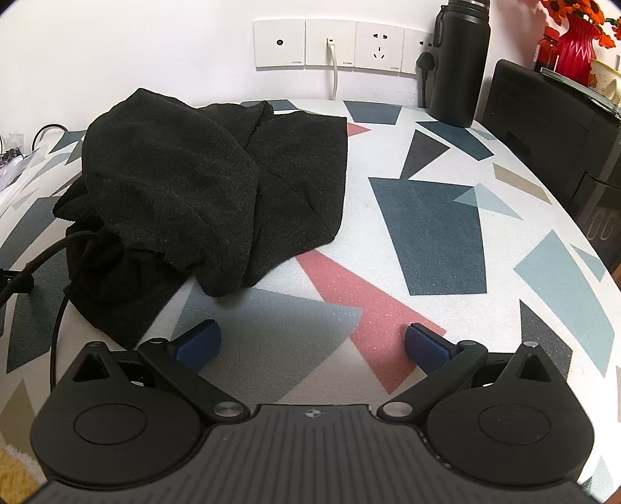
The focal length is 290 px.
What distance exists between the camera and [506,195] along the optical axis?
255 mm

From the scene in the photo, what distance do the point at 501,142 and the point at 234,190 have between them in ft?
1.444

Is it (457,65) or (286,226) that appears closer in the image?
(286,226)

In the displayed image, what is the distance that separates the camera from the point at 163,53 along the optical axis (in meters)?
0.362

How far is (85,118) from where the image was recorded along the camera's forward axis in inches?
16.57

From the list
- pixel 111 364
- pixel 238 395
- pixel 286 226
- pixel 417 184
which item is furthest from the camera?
pixel 417 184

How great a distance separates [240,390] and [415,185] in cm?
22.6

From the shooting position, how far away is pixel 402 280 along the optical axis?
0.176 m

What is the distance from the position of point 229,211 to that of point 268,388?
9.3 cm

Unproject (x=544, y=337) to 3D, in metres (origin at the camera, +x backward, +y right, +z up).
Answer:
(-0.142, 0.153, -0.052)

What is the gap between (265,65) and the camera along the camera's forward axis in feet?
1.312

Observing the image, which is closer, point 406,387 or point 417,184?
point 406,387

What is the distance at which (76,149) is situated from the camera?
0.360 meters

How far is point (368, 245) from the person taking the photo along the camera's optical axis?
0.645ft

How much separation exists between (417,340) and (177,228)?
128 millimetres

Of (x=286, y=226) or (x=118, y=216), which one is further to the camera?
(x=286, y=226)

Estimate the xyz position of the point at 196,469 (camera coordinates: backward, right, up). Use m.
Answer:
(-0.037, -0.020, -0.036)

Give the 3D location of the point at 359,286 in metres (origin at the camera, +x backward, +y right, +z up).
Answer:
(-0.173, 0.027, -0.016)

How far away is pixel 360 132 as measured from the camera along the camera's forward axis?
0.338 m

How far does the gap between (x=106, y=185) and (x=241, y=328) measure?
0.398 feet

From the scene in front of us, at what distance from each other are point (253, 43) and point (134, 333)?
0.462 meters

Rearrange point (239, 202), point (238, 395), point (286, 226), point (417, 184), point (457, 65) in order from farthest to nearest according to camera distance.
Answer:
point (457, 65) > point (417, 184) > point (286, 226) > point (239, 202) > point (238, 395)

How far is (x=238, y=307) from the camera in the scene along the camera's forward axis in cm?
16.1
